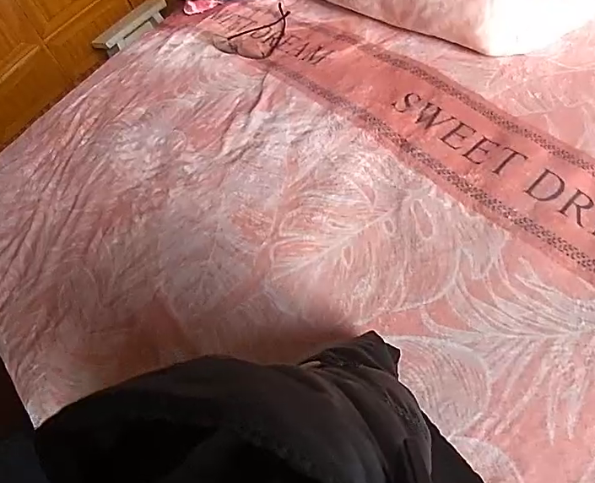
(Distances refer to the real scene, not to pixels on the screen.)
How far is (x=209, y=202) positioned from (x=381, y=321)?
0.268 metres

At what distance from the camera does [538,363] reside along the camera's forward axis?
0.367 m

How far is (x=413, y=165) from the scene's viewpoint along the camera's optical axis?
0.537 m

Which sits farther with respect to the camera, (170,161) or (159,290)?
(170,161)

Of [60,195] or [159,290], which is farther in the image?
[60,195]

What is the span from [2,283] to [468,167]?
641mm

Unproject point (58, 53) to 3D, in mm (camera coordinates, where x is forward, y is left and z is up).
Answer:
(1814, 943, 775)

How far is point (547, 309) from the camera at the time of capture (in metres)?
0.392

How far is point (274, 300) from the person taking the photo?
1.605 feet

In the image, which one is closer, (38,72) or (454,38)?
(454,38)

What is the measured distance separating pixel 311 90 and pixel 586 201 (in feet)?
1.263

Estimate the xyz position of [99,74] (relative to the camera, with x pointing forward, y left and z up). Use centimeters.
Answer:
(98.8, 41.1, 35.8)

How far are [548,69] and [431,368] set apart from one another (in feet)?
1.411

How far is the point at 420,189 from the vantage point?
1.690 feet

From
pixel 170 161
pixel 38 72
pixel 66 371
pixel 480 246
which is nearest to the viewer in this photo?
pixel 480 246

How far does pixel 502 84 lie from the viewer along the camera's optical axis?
585mm

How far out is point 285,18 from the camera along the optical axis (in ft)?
2.774

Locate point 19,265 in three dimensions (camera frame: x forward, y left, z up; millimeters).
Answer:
(681, 405, -20)

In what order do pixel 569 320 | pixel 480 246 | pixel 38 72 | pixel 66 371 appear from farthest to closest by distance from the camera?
pixel 38 72 → pixel 66 371 → pixel 480 246 → pixel 569 320

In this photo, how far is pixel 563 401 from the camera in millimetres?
341

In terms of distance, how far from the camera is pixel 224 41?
86.7 centimetres

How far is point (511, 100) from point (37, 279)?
2.109 ft

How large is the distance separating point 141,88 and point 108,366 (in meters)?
0.540
